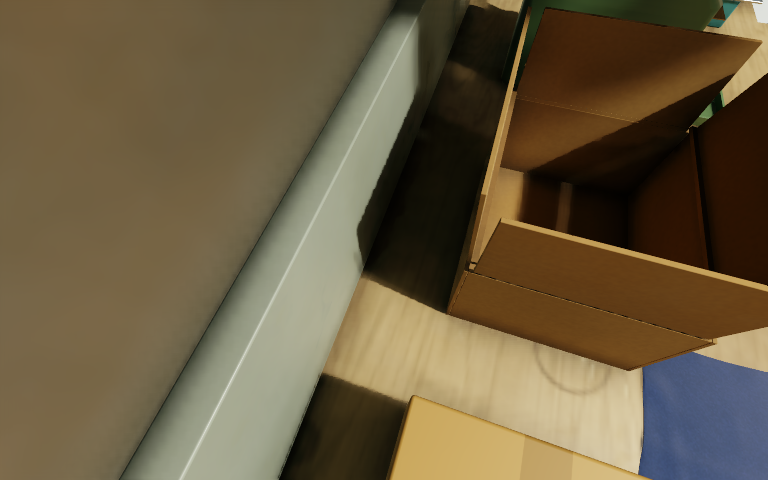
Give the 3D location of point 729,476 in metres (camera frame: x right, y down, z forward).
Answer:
(0.321, 0.219, 0.335)

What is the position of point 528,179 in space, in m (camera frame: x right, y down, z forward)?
(0.203, -0.085, 0.508)

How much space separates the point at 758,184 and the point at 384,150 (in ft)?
1.045

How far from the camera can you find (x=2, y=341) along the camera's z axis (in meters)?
0.110

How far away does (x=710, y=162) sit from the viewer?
0.345m

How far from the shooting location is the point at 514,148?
0.483m

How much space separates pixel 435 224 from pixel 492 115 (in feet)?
0.756

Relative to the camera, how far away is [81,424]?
5.74 inches

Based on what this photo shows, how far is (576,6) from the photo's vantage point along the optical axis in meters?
0.479

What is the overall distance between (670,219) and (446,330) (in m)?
0.264

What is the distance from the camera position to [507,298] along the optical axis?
1.085ft

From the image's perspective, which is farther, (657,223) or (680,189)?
(657,223)

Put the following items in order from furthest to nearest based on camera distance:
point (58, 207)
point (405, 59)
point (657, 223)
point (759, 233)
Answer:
point (657, 223), point (405, 59), point (759, 233), point (58, 207)

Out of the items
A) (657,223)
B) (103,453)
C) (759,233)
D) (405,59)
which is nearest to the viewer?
(103,453)

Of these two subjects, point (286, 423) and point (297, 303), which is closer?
point (297, 303)

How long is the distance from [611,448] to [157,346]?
1.319ft

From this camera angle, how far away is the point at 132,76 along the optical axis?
12.7 cm

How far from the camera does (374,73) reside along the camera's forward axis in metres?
0.322

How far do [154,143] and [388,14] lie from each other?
12.29 inches

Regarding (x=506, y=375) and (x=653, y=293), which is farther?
(x=506, y=375)

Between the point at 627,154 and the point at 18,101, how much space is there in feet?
1.714

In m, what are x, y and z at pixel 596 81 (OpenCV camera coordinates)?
(0.223, -0.166, 0.378)

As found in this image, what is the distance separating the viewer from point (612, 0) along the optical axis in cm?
46.1
